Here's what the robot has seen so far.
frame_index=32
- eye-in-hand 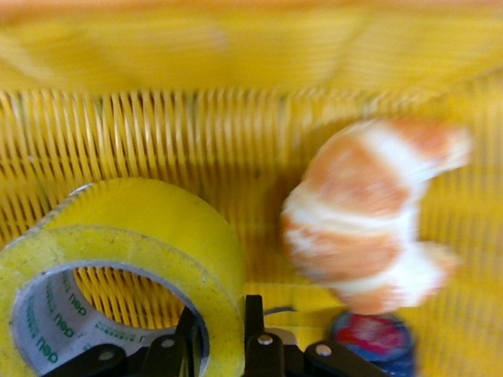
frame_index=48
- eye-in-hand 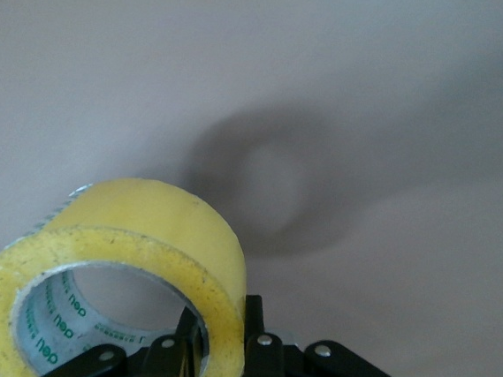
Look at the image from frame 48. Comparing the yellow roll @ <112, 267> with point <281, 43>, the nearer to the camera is the yellow roll @ <112, 267>.
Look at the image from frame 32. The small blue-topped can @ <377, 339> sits 18 cm from the camera.
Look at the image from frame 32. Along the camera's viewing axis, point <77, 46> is 11 cm out.
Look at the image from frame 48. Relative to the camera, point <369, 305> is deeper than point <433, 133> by 5 cm.
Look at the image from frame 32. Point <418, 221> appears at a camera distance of 18 cm.
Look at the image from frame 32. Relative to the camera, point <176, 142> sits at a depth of 17 cm.
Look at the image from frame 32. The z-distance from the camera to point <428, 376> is 21 cm.
